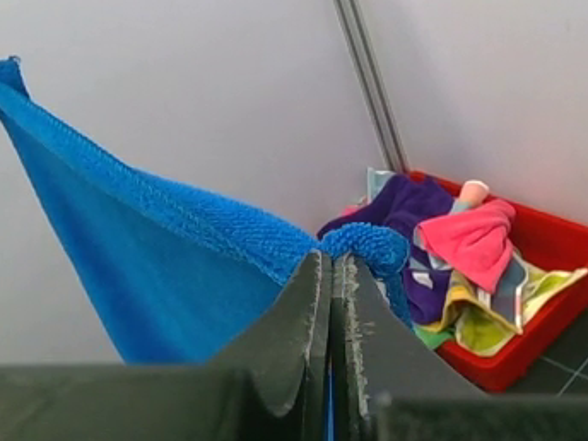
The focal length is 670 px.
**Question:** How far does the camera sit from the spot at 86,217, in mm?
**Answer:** About 286 mm.

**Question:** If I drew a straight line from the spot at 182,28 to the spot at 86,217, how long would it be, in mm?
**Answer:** It's about 706 mm.

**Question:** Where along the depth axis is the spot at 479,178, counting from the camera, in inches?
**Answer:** Approximately 43.5 in.

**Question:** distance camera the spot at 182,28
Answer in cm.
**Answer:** It's roughly 93.6 cm from the lens.

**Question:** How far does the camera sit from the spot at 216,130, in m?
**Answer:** That's 1.009 m.

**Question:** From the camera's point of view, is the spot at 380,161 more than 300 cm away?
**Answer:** No.

